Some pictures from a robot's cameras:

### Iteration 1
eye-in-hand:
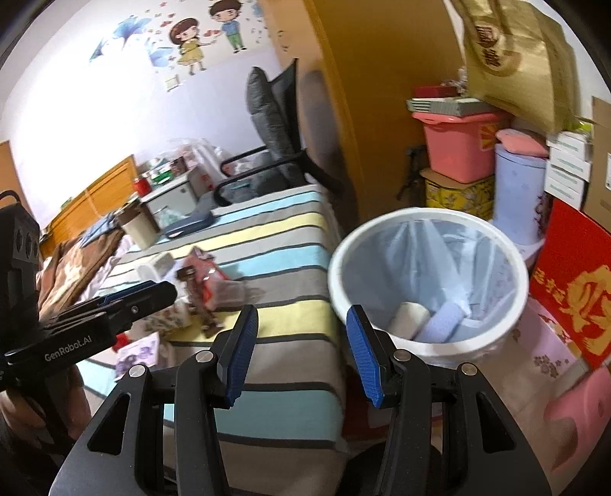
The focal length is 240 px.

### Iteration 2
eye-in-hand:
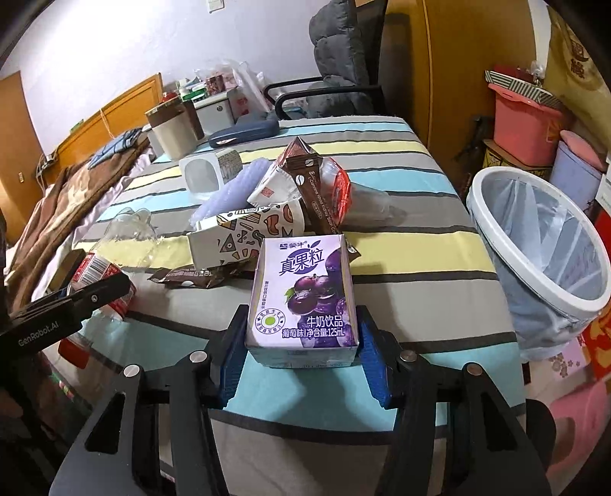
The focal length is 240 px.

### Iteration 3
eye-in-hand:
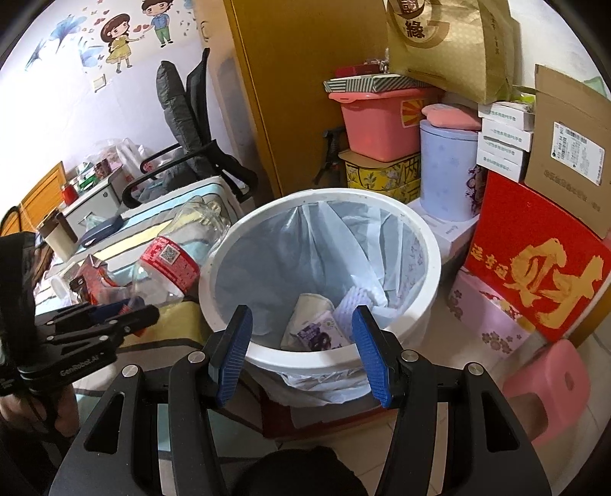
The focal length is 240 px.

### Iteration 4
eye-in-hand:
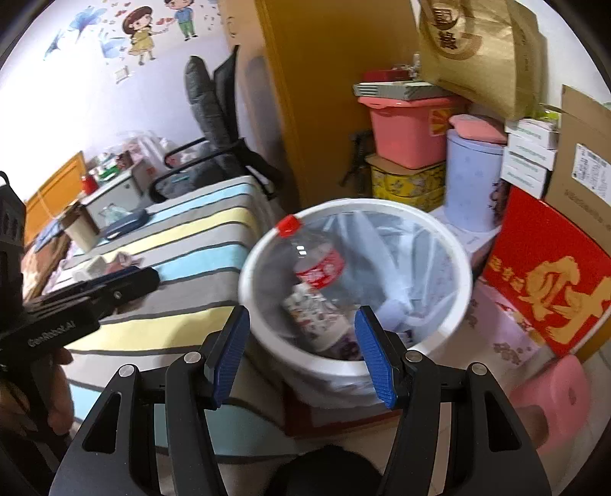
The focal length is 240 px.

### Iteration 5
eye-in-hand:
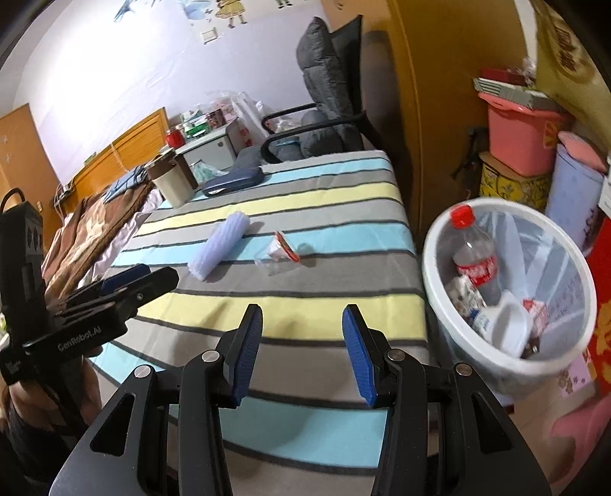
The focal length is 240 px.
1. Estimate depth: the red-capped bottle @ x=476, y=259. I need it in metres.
~0.215 m
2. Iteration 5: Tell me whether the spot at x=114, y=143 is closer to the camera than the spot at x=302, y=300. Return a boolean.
false
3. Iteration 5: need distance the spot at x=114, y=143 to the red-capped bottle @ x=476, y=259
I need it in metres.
~1.813 m
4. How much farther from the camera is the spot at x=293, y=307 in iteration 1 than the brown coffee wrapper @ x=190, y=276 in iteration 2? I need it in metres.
0.074 m
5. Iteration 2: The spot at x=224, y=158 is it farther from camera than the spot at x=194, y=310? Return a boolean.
true
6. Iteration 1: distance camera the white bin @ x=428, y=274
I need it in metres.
~0.344 m
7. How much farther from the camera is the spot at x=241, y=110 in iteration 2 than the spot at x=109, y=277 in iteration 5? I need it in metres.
0.758 m
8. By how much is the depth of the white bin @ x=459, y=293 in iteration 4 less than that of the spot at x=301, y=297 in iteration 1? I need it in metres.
0.087 m
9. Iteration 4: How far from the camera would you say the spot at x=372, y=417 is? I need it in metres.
~0.304 m
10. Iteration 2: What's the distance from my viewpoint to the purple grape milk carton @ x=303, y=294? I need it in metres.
~0.111 m
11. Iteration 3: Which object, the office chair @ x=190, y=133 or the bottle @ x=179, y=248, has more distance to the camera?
the office chair
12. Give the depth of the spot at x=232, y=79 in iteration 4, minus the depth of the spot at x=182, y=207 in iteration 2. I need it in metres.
0.209 m
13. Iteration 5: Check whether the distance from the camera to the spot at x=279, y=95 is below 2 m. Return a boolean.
true
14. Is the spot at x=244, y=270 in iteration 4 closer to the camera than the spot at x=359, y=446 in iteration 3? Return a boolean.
true
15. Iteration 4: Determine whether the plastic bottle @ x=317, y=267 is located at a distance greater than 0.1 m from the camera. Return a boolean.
true
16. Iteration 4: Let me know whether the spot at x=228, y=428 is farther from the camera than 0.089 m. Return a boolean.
true
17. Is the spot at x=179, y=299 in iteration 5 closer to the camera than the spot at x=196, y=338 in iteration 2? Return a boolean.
false
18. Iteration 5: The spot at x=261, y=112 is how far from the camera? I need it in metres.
~1.034 m
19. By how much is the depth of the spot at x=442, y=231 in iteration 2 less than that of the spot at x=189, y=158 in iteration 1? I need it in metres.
0.894 m
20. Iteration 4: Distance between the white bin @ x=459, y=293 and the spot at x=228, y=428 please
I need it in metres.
~0.221 m
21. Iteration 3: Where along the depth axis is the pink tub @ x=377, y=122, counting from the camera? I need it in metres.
~0.518 m
